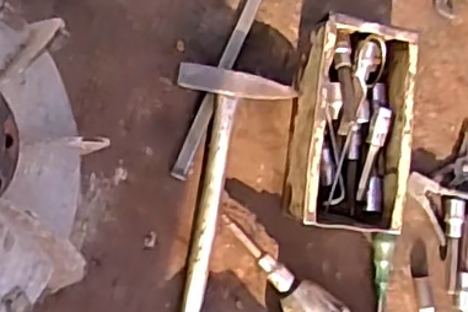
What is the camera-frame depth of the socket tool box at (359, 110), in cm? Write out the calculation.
Edge pixels: (364, 19), (338, 228)
Physical size across the line of sight ≈ 22.3 cm
Size in the image = sqrt((364 - 338)^2 + (228 - 19)^2) = 211 px
Focal length ≈ 700 px
Distance = focal length * physical size / size in the image = 700 * 22.3 / 211 = 74.0 cm
